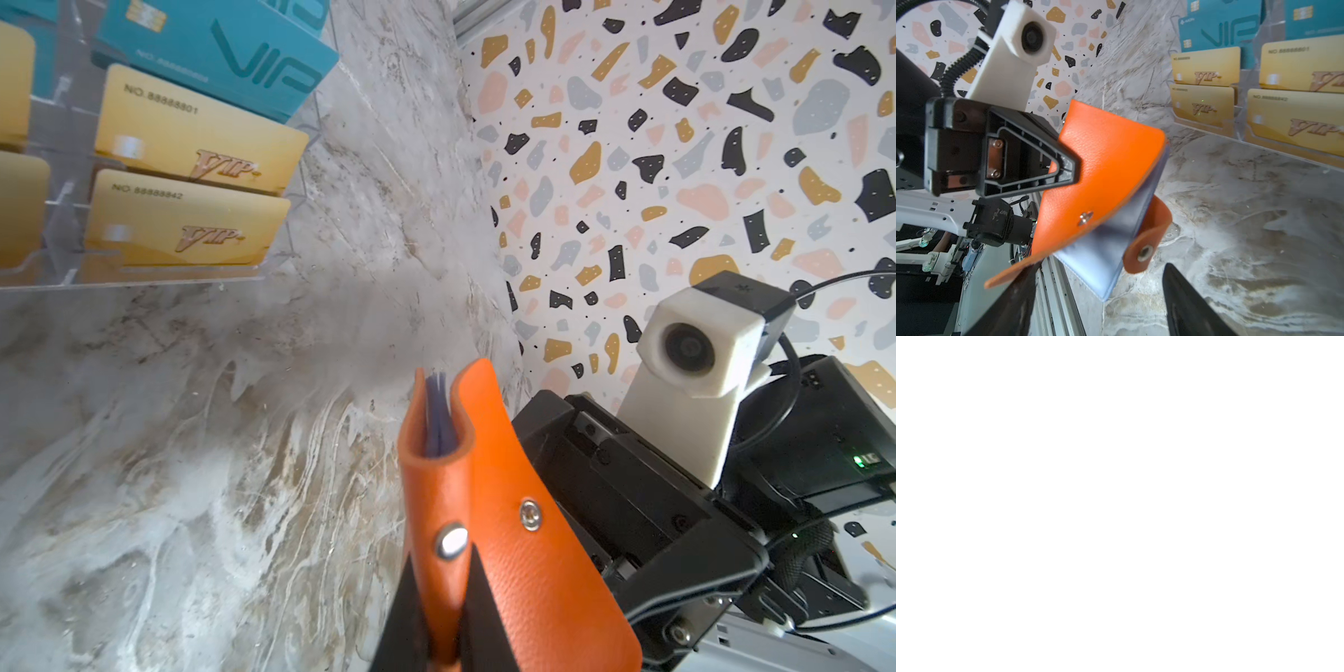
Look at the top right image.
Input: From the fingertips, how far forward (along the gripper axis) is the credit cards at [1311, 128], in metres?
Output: 0.081 meters
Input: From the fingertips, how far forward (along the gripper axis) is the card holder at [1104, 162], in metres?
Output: 0.035 meters
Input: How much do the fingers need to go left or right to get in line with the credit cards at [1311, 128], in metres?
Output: 0.168 meters to the right
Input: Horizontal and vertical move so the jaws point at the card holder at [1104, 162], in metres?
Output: 0.004 meters to the right / 0.041 meters up
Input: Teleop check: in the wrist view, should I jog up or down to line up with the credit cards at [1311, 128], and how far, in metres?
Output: 0.046 meters up
